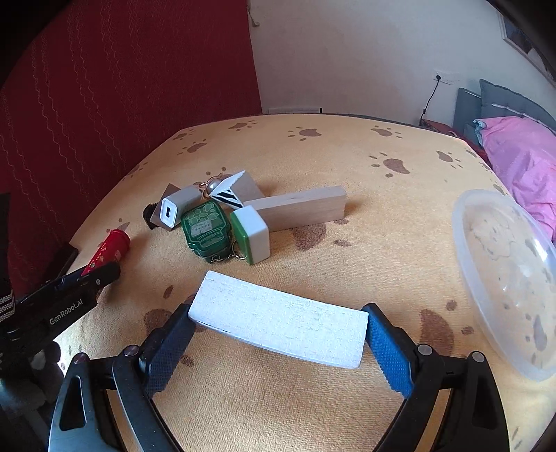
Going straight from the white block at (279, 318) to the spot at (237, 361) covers 2.2 inches.
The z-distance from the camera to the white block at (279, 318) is 4.0 inches.
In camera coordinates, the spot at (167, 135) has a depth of 19.2 inches.
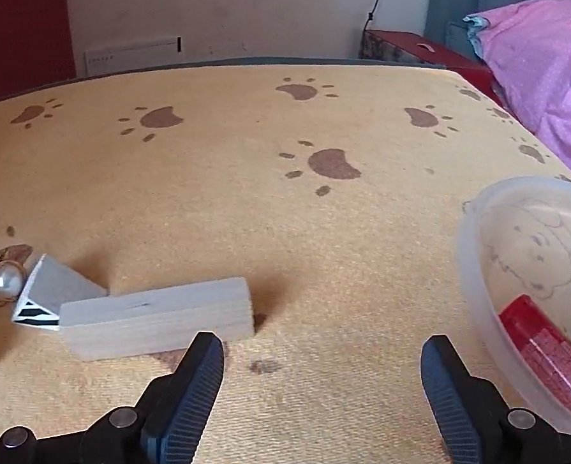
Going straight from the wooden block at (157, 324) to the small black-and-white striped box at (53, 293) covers 2.5 inches.
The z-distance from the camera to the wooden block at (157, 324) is 6.5 inches.
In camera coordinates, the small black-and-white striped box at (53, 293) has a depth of 6.8 inches.
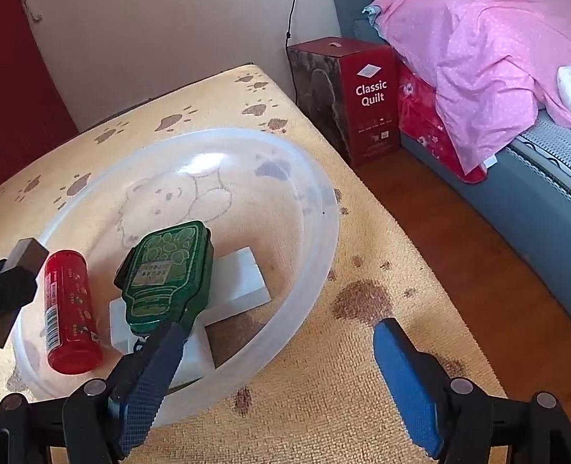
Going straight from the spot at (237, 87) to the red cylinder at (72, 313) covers 14.8 inches.
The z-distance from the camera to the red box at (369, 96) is 48.0 inches.
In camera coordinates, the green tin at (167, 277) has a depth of 5.5 inches.
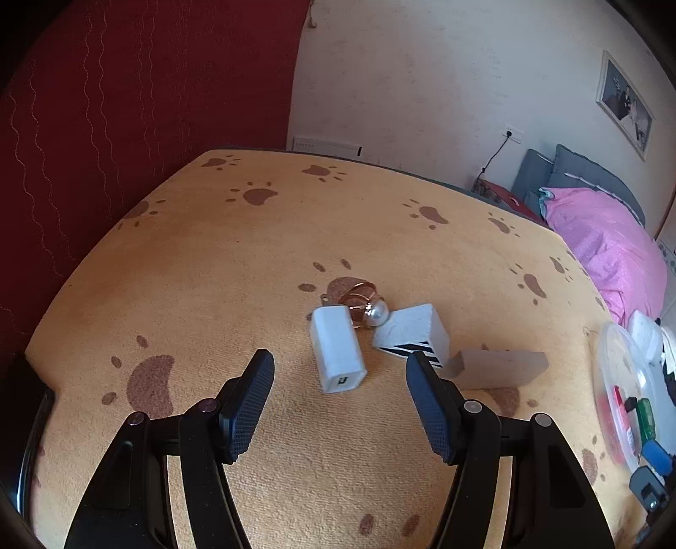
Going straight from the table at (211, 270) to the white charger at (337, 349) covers 5.0 inches.
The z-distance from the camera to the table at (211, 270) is 7.6 inches.
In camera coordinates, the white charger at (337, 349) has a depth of 5.2 inches.
